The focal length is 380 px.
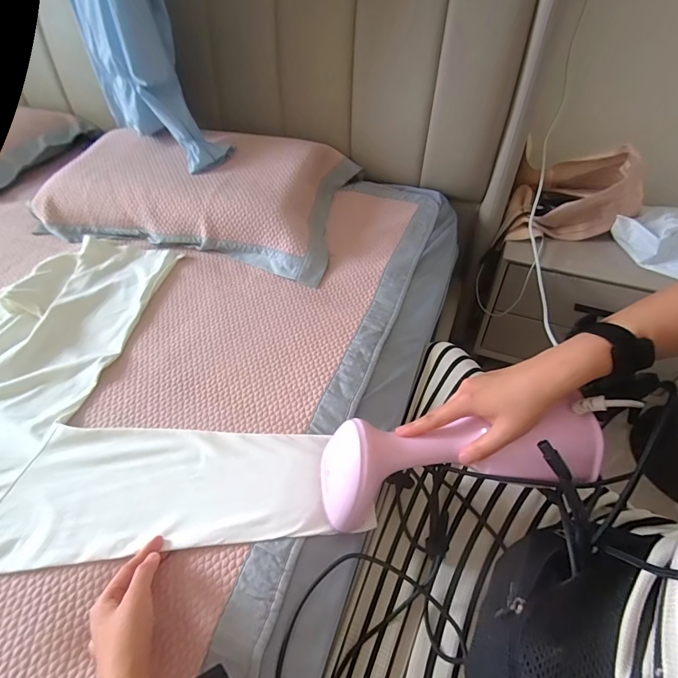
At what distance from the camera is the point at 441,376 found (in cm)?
62.4

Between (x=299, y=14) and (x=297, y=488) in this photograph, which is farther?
(x=299, y=14)

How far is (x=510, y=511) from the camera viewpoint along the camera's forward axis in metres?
0.457

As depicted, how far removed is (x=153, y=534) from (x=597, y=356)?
1.604ft

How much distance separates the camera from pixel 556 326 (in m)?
0.932

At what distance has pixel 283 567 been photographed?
0.410 metres

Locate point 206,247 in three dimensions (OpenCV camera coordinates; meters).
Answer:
(-0.265, -0.184, 0.767)

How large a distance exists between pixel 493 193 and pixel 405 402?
696 millimetres

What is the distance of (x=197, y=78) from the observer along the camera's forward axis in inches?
38.66

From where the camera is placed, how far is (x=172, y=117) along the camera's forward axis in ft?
2.548

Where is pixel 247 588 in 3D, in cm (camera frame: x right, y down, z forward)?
(-9.4, 25.6, 39.5)

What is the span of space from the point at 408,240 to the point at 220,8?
0.717 metres

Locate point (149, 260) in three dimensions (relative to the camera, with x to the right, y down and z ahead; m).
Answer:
(-0.374, -0.154, 0.756)

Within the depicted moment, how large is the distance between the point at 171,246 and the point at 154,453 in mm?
452

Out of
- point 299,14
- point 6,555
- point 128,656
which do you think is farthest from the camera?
point 299,14

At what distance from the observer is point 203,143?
0.799 m

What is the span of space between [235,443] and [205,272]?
1.237ft

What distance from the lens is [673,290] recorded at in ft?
1.116

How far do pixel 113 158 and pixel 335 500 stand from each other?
84.1cm

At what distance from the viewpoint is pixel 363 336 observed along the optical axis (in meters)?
0.622

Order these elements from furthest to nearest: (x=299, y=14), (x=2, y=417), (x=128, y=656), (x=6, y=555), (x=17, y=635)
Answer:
(x=299, y=14) > (x=2, y=417) > (x=6, y=555) > (x=17, y=635) > (x=128, y=656)

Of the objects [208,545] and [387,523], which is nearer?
[208,545]
